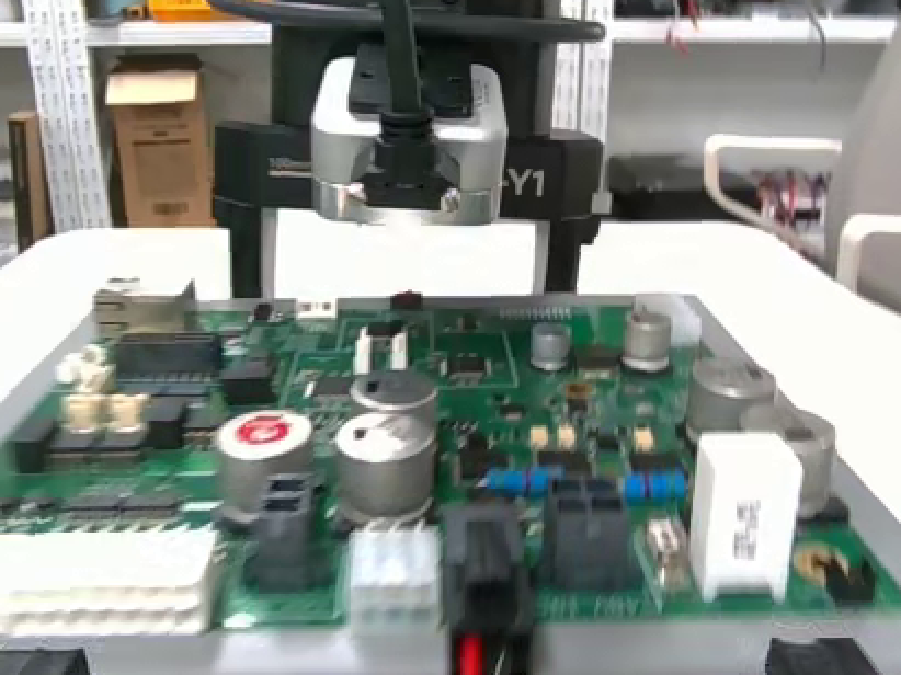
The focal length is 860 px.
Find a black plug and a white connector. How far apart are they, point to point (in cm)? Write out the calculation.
Black plug: pixel (487, 577), depth ≈ 13.2 cm
White connector: pixel (60, 581), depth ≈ 13.5 cm
Difference in the image plane ≈ 6.8 cm
Depth difference = 13.5 - 13.2 = 0.3 cm
Distance = sqrt(difference in the image plane^2 + depth difference^2) = sqrt(6.8^2 + 0.3^2) = 6.8 cm
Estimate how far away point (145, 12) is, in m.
2.258
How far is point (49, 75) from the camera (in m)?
2.155
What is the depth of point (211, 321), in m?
0.257
